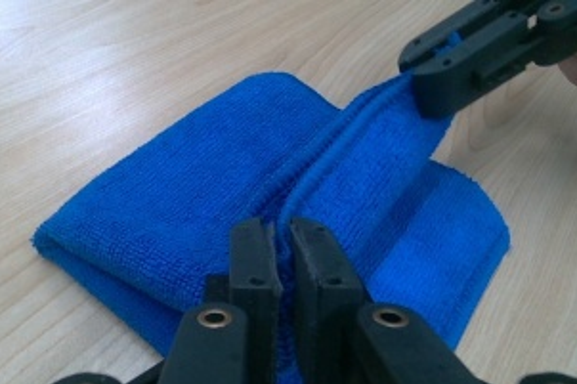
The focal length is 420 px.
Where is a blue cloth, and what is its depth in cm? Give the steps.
Position in the image: (417, 237)
Edges: (51, 217), (491, 205)
Size in the image = sqrt((491 - 51)^2 + (217 - 205)^2) = 440 px
Real size: about 18.8 cm
Depth = focal length * real size / size in the image = 420 * 18.8 / 440 = 17.9 cm
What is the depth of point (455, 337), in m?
0.144
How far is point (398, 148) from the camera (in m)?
0.155
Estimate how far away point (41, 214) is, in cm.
18.2
